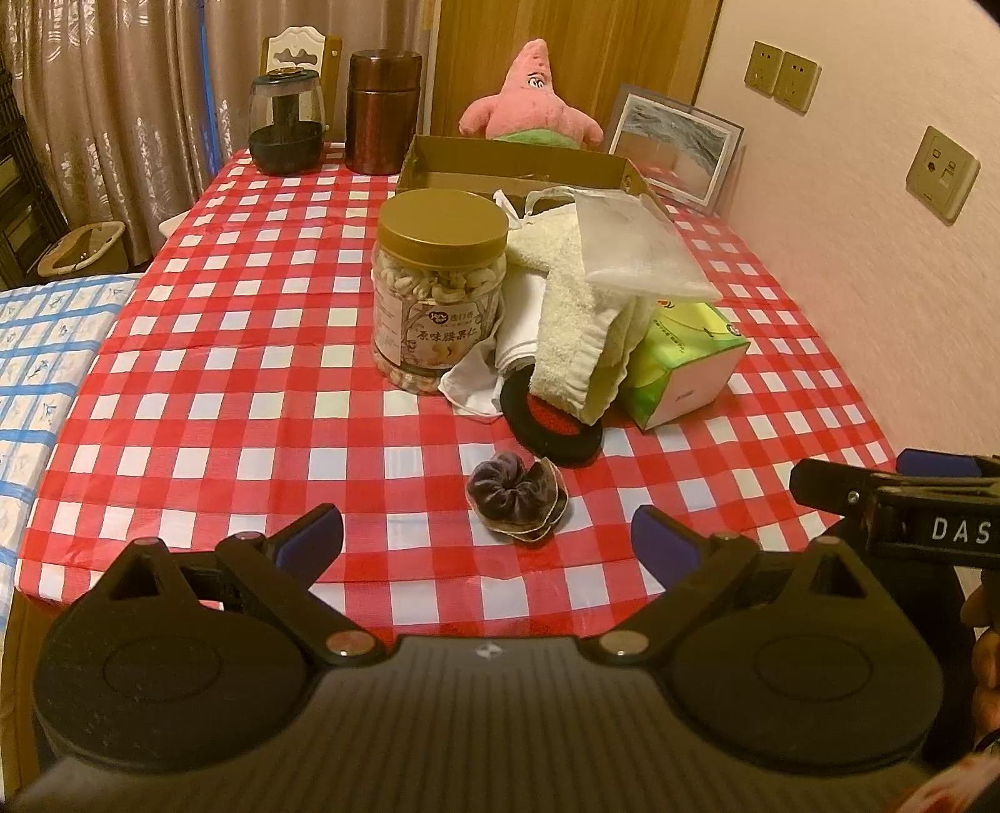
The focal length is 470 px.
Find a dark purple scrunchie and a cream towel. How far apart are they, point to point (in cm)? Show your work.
Dark purple scrunchie: at (505, 492), depth ≈ 28.3 cm
Cream towel: at (592, 328), depth ≈ 30.4 cm
Difference across the image ≈ 12.0 cm
Depth difference = 30.4 - 28.3 = 2.1 cm
Total distance = √(difference across the image² + depth difference²) = √(12.0² + 2.1²) = 12.2 cm
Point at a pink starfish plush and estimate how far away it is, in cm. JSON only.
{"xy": [525, 111], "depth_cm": 60.3}
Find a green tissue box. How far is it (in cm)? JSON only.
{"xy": [689, 354], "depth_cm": 30.9}
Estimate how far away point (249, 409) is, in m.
0.334
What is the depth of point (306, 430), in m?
0.331
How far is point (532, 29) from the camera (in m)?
0.607
